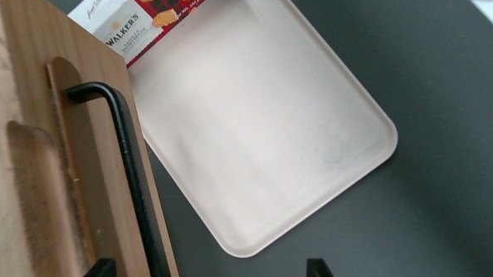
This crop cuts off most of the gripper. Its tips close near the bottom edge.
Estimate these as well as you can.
Up-down offset from the TCP line to the handle near (137, 195), per the wrist camera, in mm? Format: JSON Count up as positive.

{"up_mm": 27}

Relative to the hand, does the handle near (137, 195) fall on the left or right? Format: JSON

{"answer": "left"}

How far is it, along the gripper's heading, from the fingertips to the handle near (137, 195), in mm? Format: JSON

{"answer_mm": 28}

